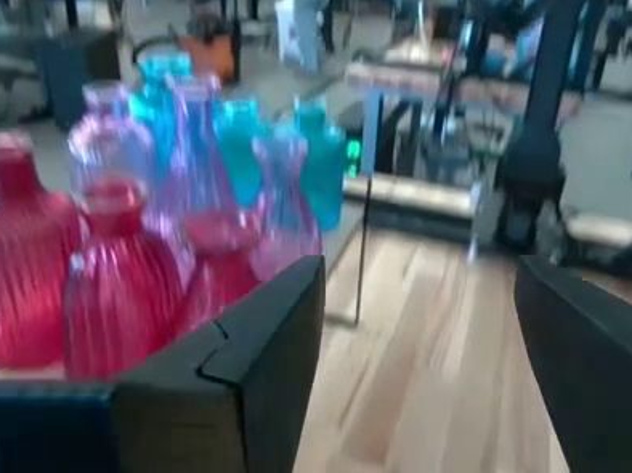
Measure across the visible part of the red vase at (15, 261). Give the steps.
True size ≈ 13.1 cm
Endpoints: (15, 132), (15, 367)
Size in the image = 367 - 132 = 235 px
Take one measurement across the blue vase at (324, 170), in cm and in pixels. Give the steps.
True size ≈ 11.5 cm
Endpoints: (317, 100), (330, 229)
Size in the image = sqrt((330 - 317)^2 + (229 - 100)^2) = 130 px
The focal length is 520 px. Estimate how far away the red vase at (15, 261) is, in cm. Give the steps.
Distance from the camera = focal length * true size / size in the image = 520 * 13.1 / 235 = 29.0 cm
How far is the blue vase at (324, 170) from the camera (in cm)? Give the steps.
Distance from the camera = focal length * true size / size in the image = 520 * 11.5 / 130 = 46.0 cm
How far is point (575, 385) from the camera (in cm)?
8.2
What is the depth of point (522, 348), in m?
0.562
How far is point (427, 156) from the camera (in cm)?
272.9
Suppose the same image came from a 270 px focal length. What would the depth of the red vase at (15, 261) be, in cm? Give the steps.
Distance from the camera = focal length * true size / size in the image = 270 * 13.1 / 235 = 15.1 cm
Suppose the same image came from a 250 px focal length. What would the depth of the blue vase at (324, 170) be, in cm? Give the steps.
Distance from the camera = focal length * true size / size in the image = 250 * 11.5 / 130 = 22.1 cm
